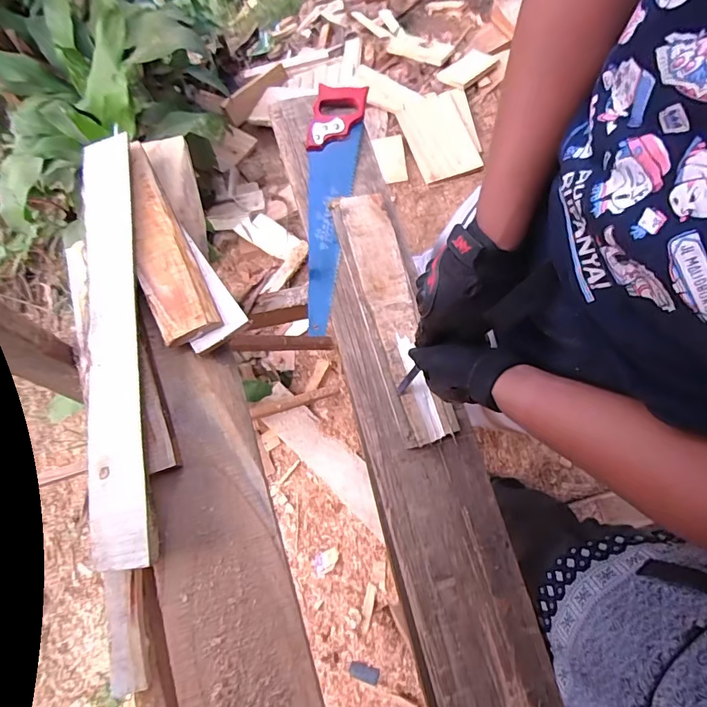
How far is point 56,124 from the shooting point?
1.229 m

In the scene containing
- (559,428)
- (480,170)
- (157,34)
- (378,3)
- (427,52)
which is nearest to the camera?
(559,428)

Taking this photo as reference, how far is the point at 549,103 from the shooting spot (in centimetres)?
33.6

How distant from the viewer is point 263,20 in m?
2.175

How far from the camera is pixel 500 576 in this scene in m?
0.608

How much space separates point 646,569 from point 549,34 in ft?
1.786

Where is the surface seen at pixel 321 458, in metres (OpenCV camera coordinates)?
(-0.096, 0.313, 1.346)

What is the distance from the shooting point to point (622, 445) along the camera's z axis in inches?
14.09

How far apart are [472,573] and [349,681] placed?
801 millimetres

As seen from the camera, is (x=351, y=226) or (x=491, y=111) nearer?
(x=351, y=226)

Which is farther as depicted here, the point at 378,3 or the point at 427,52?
the point at 378,3

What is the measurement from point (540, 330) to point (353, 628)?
110.7 centimetres

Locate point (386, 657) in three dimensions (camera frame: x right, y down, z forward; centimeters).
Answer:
(8.3, 77.4, 114.3)

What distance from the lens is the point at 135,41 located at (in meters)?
1.220

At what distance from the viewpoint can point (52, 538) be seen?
5.933ft

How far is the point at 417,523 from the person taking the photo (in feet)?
2.031

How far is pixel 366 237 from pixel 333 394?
689mm

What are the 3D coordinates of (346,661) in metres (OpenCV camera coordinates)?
(-0.019, 0.807, 1.178)

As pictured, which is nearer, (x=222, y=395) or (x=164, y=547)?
(x=164, y=547)

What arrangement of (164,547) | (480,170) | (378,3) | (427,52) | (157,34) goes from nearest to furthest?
1. (164,547)
2. (157,34)
3. (480,170)
4. (427,52)
5. (378,3)

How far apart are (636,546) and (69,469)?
49.78 inches

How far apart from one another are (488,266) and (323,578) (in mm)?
1164

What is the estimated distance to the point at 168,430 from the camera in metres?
0.635
